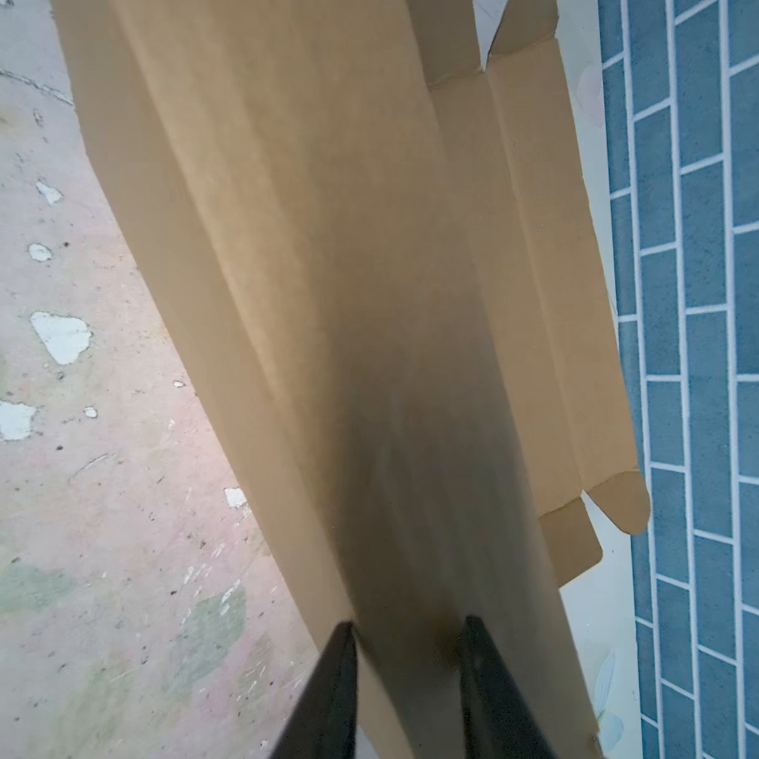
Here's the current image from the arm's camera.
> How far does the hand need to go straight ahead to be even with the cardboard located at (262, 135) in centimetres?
1.7
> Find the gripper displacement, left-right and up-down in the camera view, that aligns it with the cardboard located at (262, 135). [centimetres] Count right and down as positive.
-2.1, -9.2
